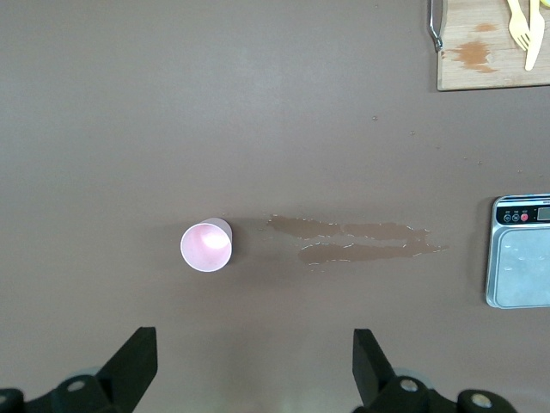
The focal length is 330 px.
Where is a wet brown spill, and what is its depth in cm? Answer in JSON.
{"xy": [473, 53], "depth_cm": 52.2}
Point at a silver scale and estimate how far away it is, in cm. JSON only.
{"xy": [518, 271], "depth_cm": 56.6}
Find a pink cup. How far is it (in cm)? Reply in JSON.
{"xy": [207, 241], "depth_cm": 57.1}
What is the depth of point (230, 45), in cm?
51.7
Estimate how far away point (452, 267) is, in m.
0.600
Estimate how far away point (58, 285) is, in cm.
59.4
